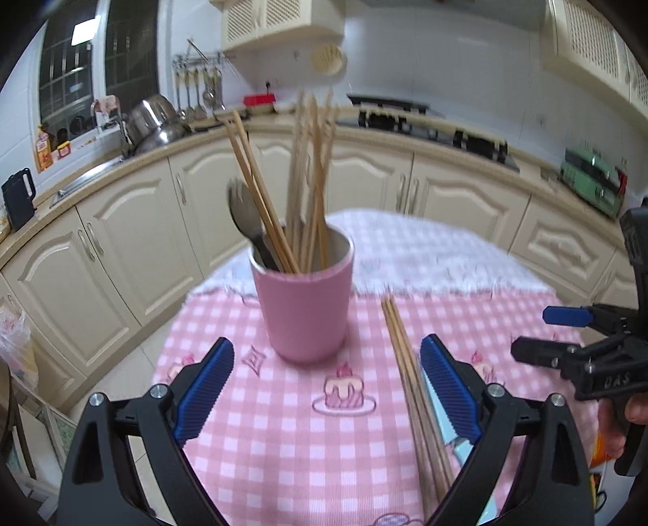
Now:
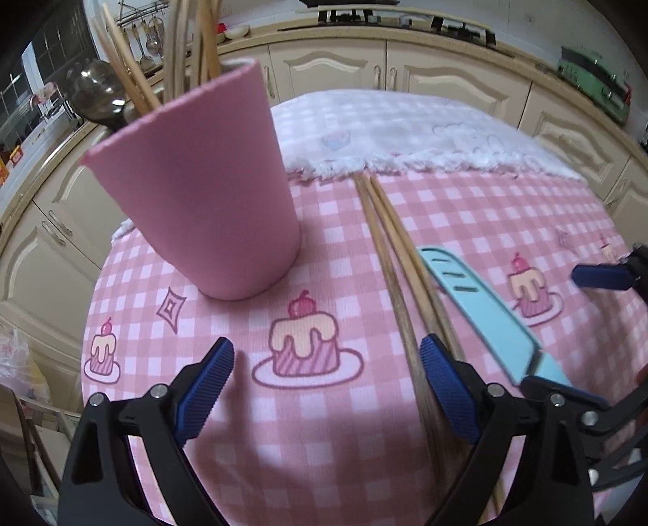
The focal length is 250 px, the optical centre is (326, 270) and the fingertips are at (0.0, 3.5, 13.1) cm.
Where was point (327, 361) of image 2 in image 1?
[356, 402]
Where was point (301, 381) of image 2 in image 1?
[341, 411]
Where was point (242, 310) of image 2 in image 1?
[307, 369]
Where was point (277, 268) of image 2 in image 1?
[331, 349]
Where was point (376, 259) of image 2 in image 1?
[390, 349]
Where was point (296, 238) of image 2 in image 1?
[344, 333]
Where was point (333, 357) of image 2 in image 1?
[359, 400]
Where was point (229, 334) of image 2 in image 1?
[298, 382]
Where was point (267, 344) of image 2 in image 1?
[322, 390]
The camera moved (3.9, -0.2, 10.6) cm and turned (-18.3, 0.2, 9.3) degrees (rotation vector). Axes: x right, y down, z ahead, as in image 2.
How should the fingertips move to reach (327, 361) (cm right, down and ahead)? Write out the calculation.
In image 1: (356, 402)
Lens distortion: too large to triangulate
Estimated depth ≈ 11.6 cm
Right of the camera ≈ 0.0 cm
Down from the camera ≈ 4.4 cm
From the fingertips = (right, down, depth) - fingertips = (0.0, 4.4, 11.6) - (0.0, 3.5, 13.1) = (0.0, 0.9, -1.5) cm
If I closed now, would that point be between the fingertips? yes
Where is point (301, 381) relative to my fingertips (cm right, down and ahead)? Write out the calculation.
In image 1: (341, 411)
Lens distortion: too large to triangulate
Estimated depth ≈ 11.2 cm
Right of the camera ≈ -1.2 cm
Down from the camera ≈ 5.3 cm
From the fingertips = (right, down, depth) - fingertips = (-1.2, 5.3, 11.2) - (0.0, 3.5, 13.1) = (-1.2, 1.8, -1.9) cm
If I closed now, would that point be between the fingertips? maybe
